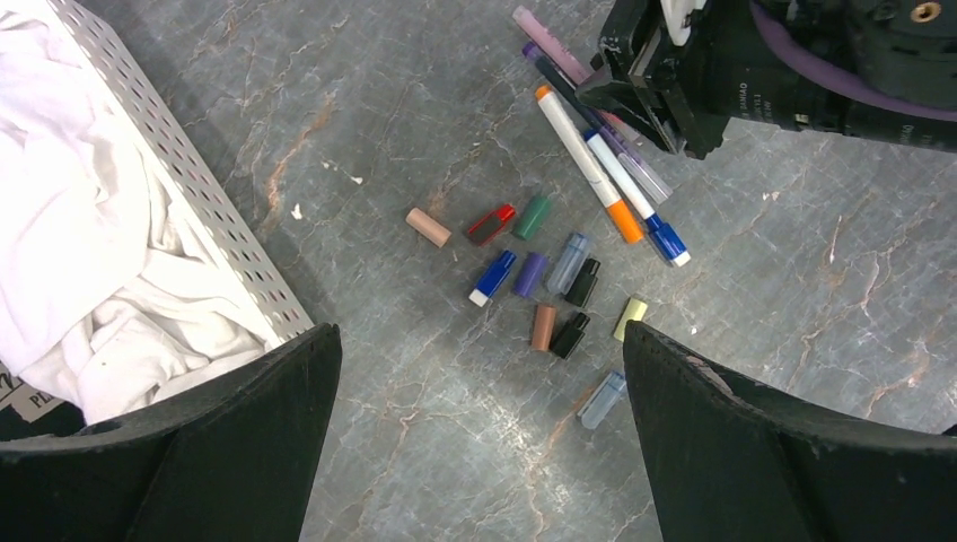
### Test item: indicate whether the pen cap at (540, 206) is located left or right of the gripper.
right

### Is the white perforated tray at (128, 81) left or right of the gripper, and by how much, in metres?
0.213 to the left

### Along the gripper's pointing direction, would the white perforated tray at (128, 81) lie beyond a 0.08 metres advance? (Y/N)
Y

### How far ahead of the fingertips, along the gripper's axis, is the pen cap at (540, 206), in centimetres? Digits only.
16.3

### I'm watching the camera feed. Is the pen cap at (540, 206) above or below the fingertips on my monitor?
above

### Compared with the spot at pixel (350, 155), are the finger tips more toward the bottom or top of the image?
bottom

